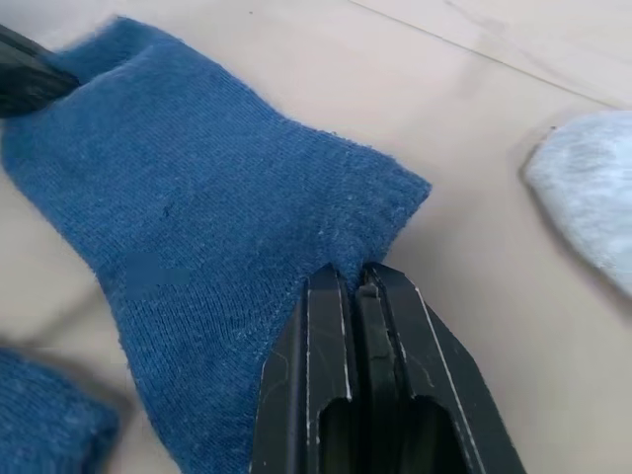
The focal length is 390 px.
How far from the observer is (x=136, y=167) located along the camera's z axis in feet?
0.396

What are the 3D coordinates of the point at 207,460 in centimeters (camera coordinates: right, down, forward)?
(-2.1, 4.5, 7.8)

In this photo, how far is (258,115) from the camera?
0.129m

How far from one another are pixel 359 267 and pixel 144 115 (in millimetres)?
91

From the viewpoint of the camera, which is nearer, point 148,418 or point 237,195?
point 148,418

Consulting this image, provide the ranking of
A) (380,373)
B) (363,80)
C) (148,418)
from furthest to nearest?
(363,80) → (148,418) → (380,373)

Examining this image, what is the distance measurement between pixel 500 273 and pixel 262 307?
0.209 feet

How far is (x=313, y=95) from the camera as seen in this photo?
0.146 metres

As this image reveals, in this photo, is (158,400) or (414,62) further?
(414,62)

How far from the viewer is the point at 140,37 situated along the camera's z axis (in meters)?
0.142

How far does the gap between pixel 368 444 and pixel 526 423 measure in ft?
0.150

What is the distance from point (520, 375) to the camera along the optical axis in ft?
0.294

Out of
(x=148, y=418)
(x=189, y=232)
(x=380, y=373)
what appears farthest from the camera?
(x=189, y=232)

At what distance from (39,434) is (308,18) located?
17.6 centimetres

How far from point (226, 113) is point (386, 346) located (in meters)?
0.097

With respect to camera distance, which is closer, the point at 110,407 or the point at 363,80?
the point at 110,407

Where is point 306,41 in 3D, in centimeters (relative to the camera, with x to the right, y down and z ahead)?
(-0.2, -8.2, 16.3)

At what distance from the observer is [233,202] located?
0.112 meters

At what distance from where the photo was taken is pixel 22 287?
10.9 cm

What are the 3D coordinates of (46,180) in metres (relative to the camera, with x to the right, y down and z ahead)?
(-0.082, -0.018, 0.120)

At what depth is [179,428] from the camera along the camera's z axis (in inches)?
3.22

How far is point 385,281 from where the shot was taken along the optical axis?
0.080m

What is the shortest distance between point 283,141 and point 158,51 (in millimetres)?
61
